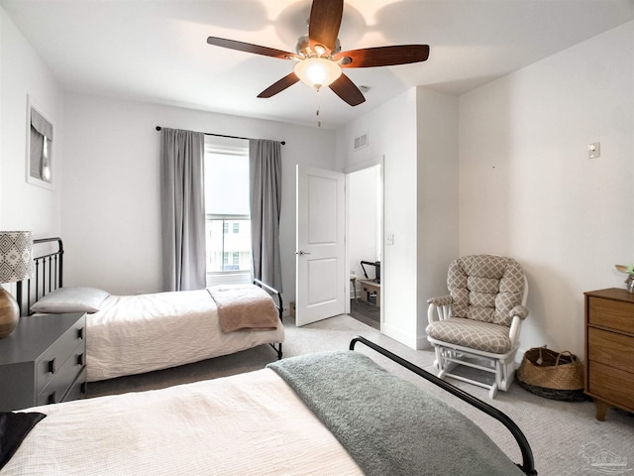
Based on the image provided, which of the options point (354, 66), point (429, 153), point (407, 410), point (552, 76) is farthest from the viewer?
point (429, 153)

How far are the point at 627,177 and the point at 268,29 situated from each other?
2.83m

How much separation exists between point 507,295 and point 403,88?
7.51 ft

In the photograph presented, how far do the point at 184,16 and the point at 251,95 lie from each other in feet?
4.43

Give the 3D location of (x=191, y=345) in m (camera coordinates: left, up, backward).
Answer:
(1.01, -0.86, -2.49)

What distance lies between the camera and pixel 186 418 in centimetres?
107

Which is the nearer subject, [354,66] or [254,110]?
[354,66]

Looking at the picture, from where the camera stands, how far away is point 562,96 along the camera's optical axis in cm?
263

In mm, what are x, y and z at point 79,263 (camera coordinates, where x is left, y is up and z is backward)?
(2644, -282, -3455)

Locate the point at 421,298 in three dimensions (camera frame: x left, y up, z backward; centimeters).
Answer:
(-111, -65, -330)

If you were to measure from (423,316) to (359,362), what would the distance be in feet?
6.91

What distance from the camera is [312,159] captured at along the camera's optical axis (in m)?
4.63

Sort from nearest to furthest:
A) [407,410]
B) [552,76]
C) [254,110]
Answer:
[407,410] → [552,76] → [254,110]

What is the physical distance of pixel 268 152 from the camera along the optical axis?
13.9 feet

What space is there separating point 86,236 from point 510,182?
4.52m

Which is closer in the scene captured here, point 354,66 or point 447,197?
point 354,66

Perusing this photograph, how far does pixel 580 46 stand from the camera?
8.17ft

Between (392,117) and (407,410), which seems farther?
(392,117)

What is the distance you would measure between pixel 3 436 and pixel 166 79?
3.12 metres

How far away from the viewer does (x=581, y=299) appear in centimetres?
251

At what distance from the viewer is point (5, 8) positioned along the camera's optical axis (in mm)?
2121

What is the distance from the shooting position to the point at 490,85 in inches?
125

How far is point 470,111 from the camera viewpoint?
11.1ft
